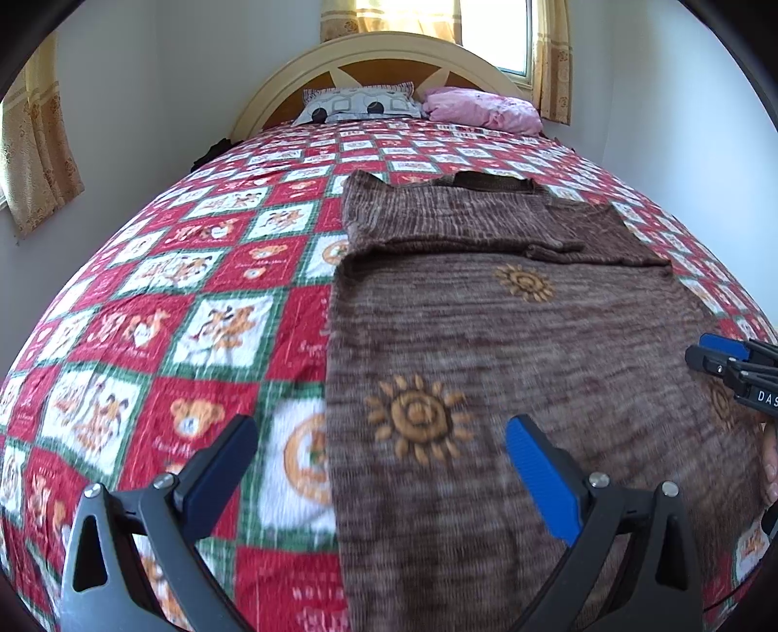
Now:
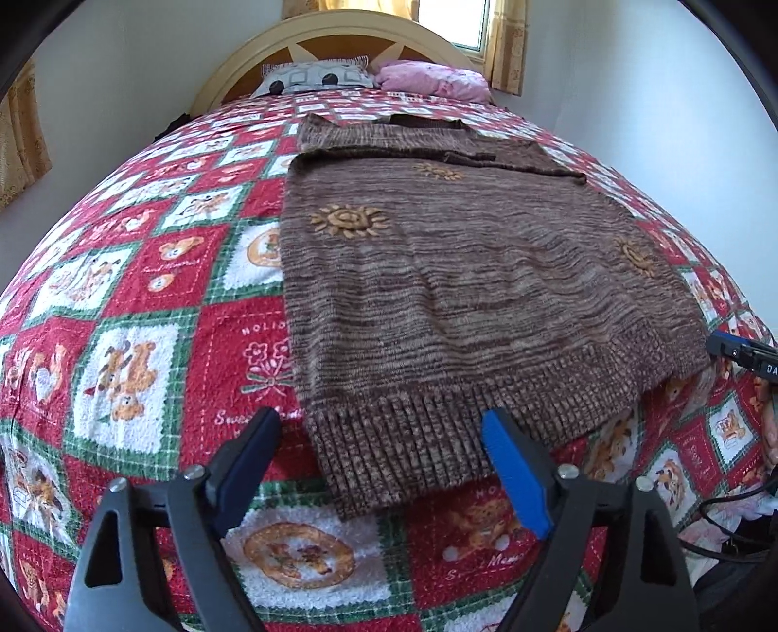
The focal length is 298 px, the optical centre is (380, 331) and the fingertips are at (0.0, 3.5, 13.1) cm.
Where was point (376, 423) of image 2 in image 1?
out of view
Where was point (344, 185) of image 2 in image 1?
[409, 321]
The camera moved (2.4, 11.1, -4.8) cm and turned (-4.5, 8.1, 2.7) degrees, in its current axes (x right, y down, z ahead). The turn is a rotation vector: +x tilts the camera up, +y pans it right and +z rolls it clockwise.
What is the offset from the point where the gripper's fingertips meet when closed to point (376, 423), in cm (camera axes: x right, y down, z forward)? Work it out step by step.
In image 1: out of view, so can't triangulate
Depth by eye ≈ 11.1 cm
Right of the camera = (x - centre x) × depth / focal length = (376 - 380) × 11.1 / 298 = -0.1 cm
Down from the camera = (y - centre y) × depth / focal length = (423 - 331) × 11.1 / 298 = 3.4 cm
From the fingertips = (right, down, depth) - fingertips = (-0.1, 3.4, 11.1) - (0.0, 3.5, 13.1) = (-0.1, -0.1, -2.0) cm
Between the fingers? yes
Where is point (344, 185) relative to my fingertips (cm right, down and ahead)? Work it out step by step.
In image 1: (409, 321)
Lens distortion: too large to triangulate
Depth by eye ≈ 25.0 cm
Right of the camera ≈ -3.3 cm
Down from the camera ≈ -13.5 cm
From the fingertips = (right, down, depth) - fingertips = (-3.3, -13.5, 25.0) - (0.0, 3.5, 13.1) = (-3.3, -17.0, 11.9) cm
Between the fingers? no
